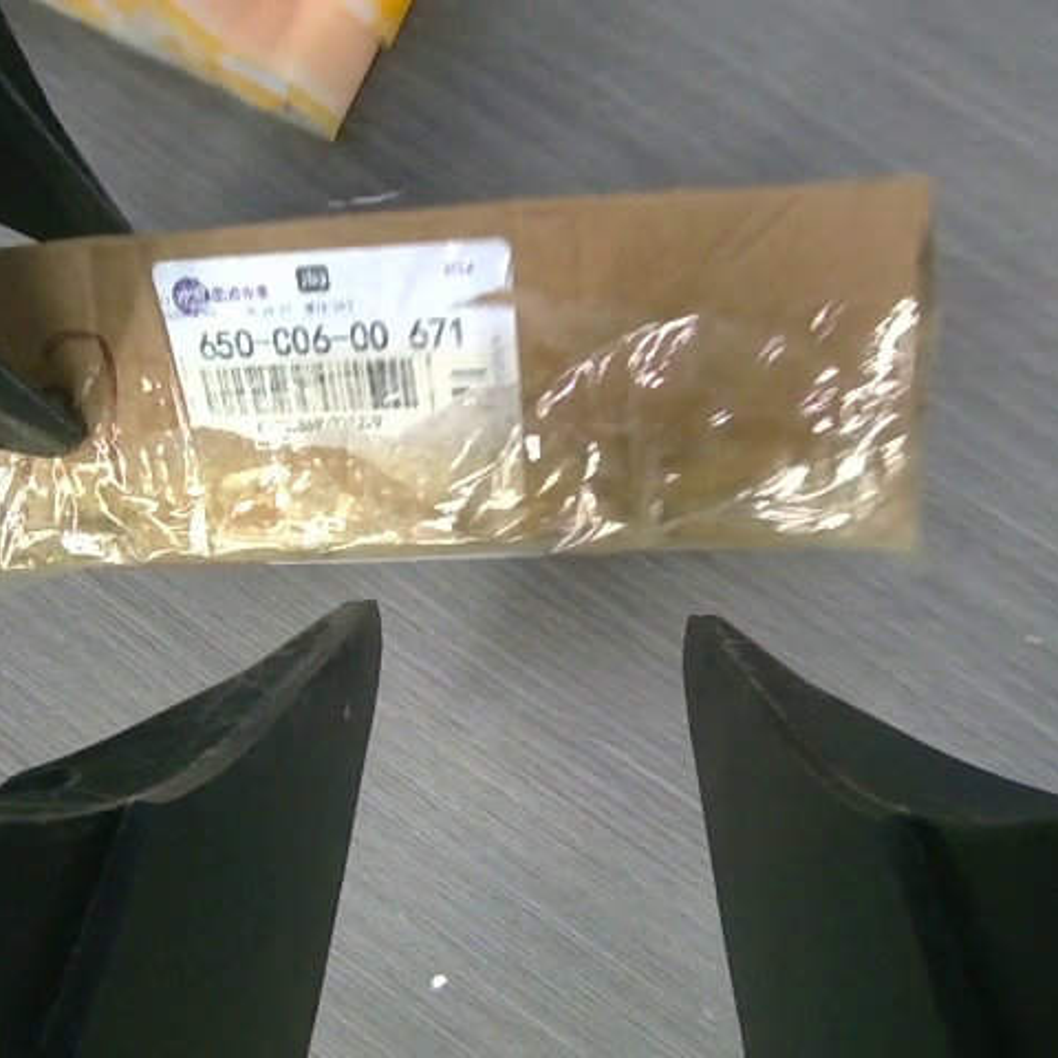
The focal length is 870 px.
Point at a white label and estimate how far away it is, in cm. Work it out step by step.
Location: (303, 342)
Edge pixels: (173, 354), (514, 330)
Size in the image = √((514 − 173)² + (354 − 330)²) = 342 px
Real size ≈ 7.3 cm
Distance = focal length × real size / size in the image = 870 × 7.3 / 342 = 18.6 cm
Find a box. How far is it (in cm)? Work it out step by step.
Location: (679, 369)
Edge pixels: (405, 211), (425, 557)
Size in the image = √((425 − 405)² + (557 − 211)²) = 347 px
Real size ≈ 7.2 cm
Distance = focal length × real size / size in the image = 870 × 7.2 / 347 = 18.1 cm
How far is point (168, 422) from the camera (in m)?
0.188
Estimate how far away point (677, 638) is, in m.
0.253
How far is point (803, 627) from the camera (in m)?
0.250
